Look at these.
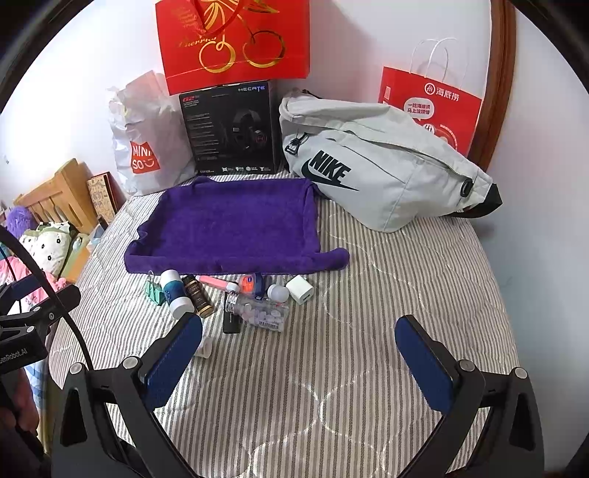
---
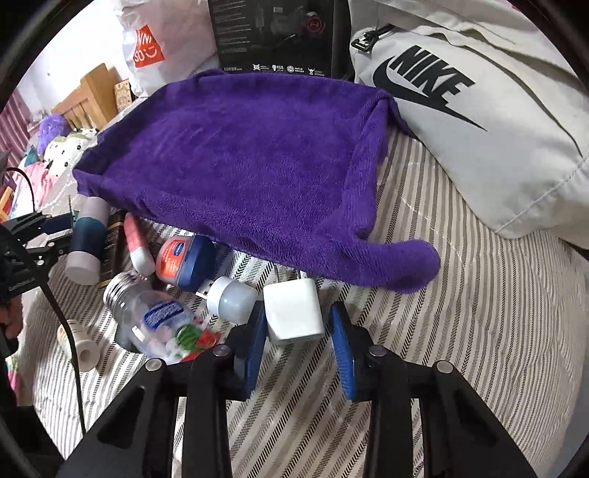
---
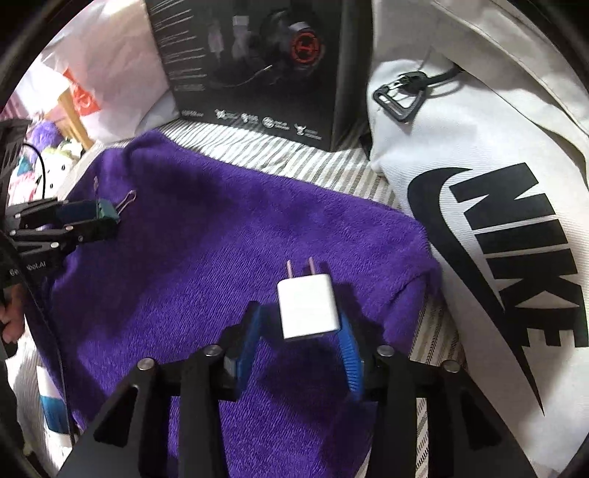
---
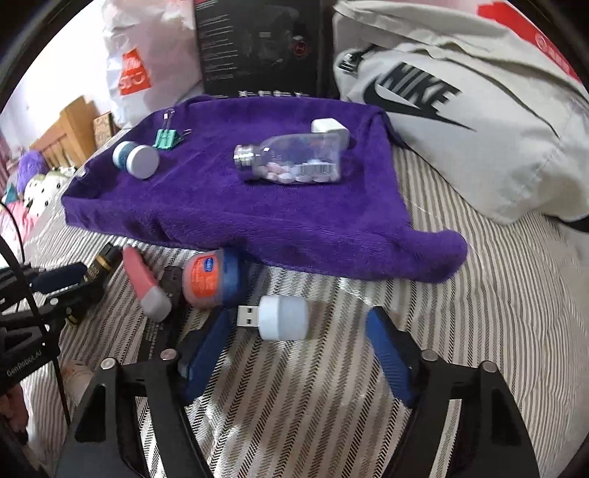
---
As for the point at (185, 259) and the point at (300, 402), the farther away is the point at (185, 259).
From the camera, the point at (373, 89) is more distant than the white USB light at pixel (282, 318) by 0.10 metres.
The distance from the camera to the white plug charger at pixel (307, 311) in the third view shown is 0.10 metres.
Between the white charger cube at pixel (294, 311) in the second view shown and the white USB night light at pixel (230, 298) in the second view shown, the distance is 0.03 metres.
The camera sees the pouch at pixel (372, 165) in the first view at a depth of 0.33 metres.
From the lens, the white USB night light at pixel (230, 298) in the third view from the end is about 0.11 metres away.
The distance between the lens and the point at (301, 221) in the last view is 0.15 metres.
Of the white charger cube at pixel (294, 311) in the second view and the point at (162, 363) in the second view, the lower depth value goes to the point at (162, 363) in the second view.
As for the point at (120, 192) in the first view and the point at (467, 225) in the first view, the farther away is the point at (120, 192) in the first view.
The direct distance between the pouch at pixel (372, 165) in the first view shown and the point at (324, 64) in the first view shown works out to 0.30 metres.
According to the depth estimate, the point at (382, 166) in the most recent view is 0.15 metres from the camera.
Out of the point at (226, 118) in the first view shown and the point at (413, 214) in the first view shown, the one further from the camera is the point at (226, 118) in the first view shown.
